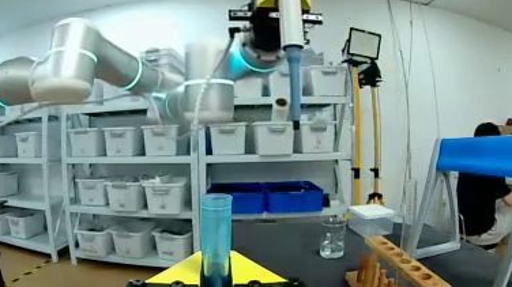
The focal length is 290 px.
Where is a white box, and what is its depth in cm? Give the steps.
Location: (274, 138)
Endpoints: (253, 138), (293, 138)
Size in the image = 293 - 253 = 40 px
Physical size ~ 28.0 cm
Depth = focal length * physical size / size in the image = 290 * 28.0 / 40 = 203.0 cm
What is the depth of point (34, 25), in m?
2.867
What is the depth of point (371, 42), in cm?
175.5
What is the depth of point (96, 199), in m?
2.281
